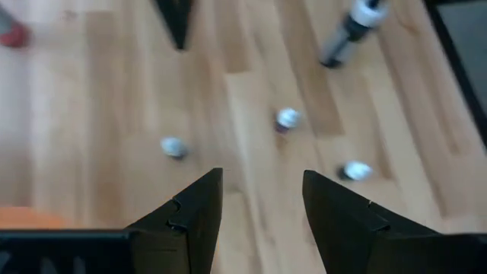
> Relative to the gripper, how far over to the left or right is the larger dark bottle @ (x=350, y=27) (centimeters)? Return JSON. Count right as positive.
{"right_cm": 9.9}
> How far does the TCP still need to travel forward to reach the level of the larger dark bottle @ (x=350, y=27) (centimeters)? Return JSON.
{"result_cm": 18.4}
